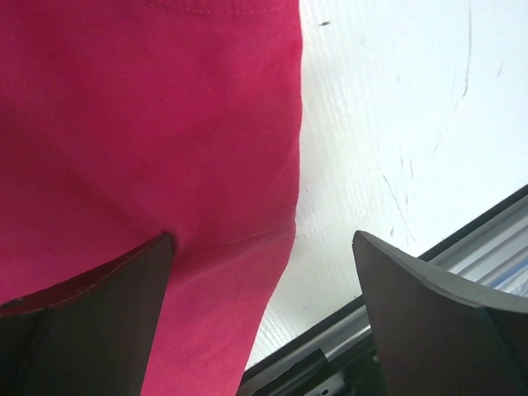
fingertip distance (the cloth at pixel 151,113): 2.8 inches.
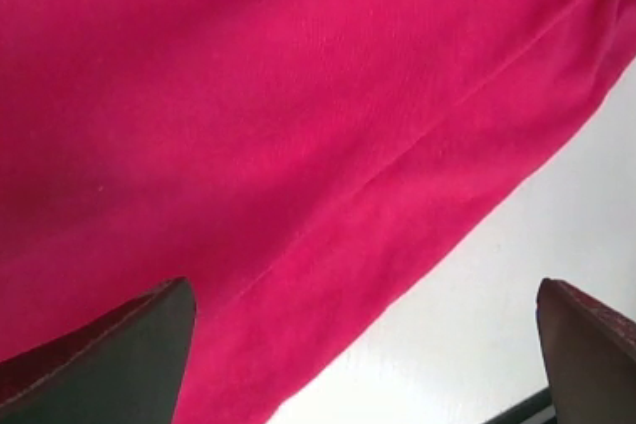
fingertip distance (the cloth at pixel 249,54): 3.1 inches.
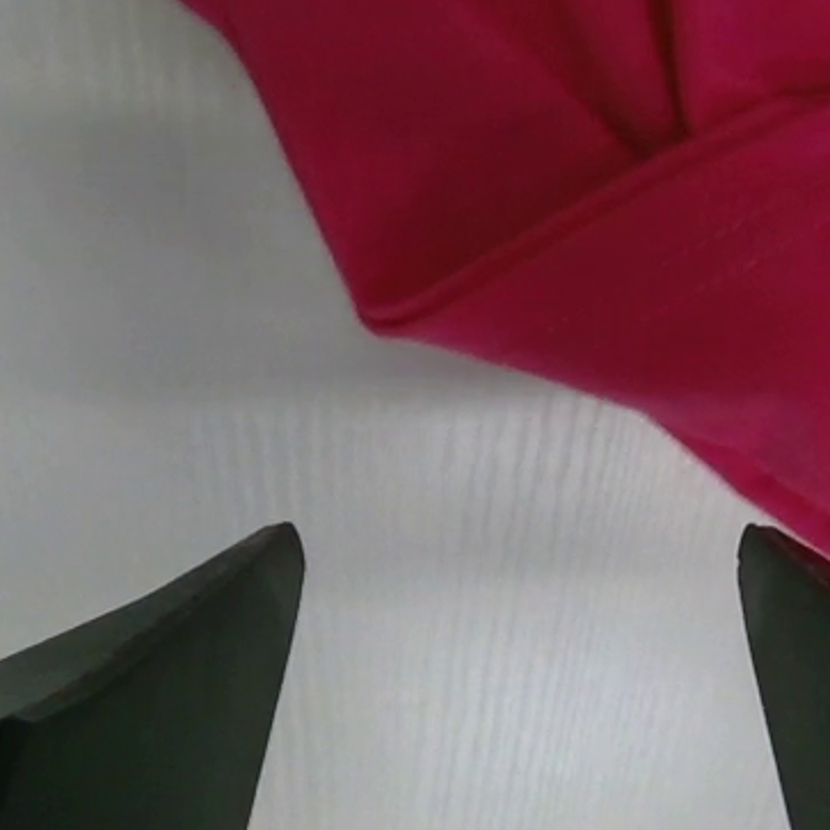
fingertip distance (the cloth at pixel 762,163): 2.9 inches.
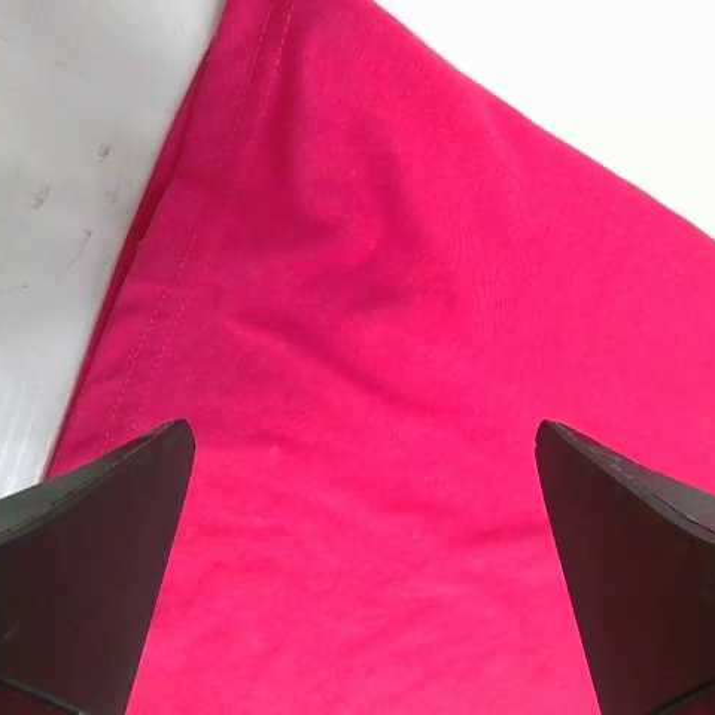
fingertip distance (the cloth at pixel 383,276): 3.1 inches.
